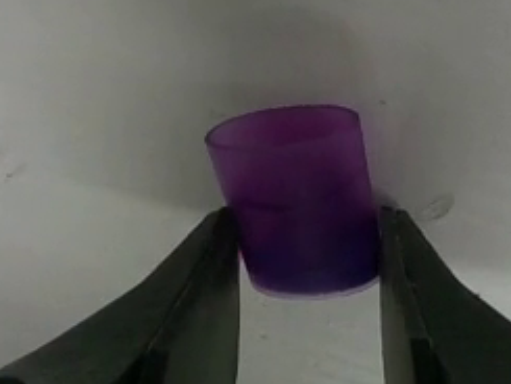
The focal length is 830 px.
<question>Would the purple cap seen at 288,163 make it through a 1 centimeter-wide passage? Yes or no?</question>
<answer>no</answer>
